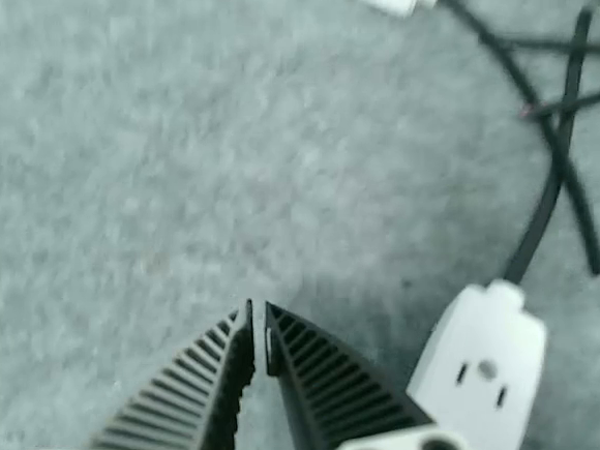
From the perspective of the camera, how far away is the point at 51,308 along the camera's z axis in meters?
0.159

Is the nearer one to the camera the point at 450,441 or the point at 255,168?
the point at 450,441

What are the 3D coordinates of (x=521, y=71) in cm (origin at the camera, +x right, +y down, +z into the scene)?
(8.5, -5.9, 18.3)

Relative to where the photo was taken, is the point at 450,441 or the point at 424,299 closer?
the point at 450,441

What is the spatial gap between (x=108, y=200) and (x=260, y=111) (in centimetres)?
6.4

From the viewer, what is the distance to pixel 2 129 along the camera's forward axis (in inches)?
6.76

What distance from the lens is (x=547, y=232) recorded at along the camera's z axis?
0.167 metres

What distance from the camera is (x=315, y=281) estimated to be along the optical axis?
16.4 cm

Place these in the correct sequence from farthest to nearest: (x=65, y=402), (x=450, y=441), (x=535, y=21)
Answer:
(x=535, y=21)
(x=65, y=402)
(x=450, y=441)

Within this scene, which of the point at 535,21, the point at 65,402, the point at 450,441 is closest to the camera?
the point at 450,441

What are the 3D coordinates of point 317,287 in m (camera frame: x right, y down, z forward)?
(0.006, 0.022, 0.163)

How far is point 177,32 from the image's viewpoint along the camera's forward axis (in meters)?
0.182

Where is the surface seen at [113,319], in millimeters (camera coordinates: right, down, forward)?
(-63, 32, 159)

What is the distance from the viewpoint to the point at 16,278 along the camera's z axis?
0.527ft

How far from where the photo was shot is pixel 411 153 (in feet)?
0.575

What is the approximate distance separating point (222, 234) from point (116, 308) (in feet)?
0.144

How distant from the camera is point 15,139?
0.560 feet

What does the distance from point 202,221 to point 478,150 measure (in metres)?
0.105

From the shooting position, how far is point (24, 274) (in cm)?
16.1

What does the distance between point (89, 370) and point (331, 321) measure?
8.2cm

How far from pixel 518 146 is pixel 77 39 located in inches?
6.77

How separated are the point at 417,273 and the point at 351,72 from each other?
0.080 m

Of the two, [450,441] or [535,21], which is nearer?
[450,441]
